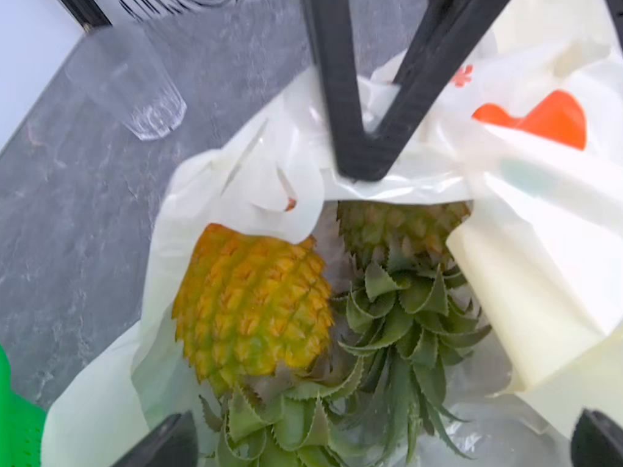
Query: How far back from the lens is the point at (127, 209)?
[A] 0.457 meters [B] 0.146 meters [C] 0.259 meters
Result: A
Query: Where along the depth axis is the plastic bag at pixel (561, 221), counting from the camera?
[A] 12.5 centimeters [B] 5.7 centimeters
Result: A
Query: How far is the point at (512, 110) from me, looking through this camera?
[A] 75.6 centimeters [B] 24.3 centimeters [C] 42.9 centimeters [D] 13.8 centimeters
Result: D
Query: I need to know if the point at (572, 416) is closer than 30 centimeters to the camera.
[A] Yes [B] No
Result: A
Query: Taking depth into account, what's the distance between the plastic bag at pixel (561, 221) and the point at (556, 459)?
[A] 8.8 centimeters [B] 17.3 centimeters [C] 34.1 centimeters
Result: B
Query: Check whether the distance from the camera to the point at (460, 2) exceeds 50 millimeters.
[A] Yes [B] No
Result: A
